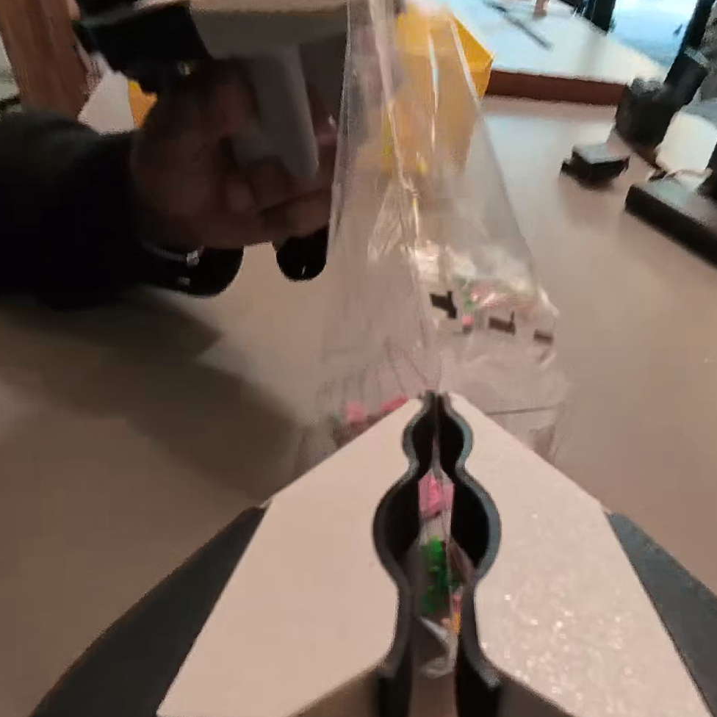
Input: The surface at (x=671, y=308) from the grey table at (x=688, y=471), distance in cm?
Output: 17.5 centimeters
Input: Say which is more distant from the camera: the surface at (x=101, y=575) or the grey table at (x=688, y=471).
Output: the grey table at (x=688, y=471)
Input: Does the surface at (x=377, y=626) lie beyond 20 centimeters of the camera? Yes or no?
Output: no
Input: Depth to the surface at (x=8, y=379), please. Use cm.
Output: 33.1 centimeters
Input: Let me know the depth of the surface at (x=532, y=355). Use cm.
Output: 17.9 centimeters
